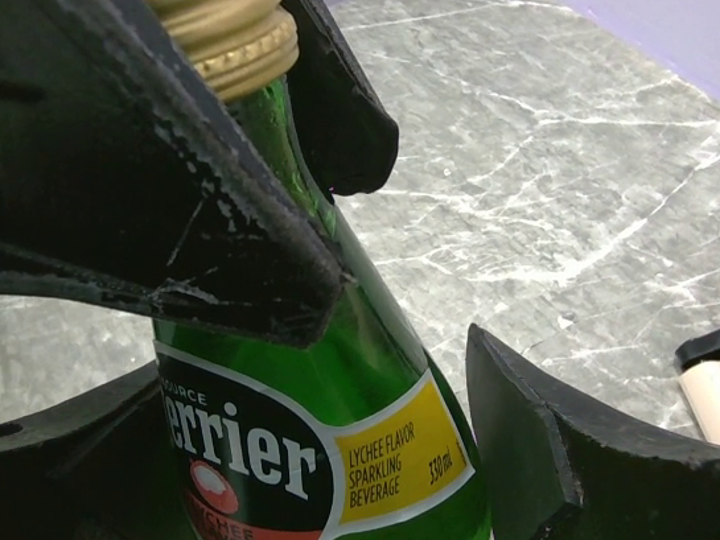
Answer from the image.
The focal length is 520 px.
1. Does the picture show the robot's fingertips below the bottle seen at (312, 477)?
No.
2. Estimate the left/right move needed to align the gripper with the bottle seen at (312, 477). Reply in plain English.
About 3 millimetres to the left, I think.
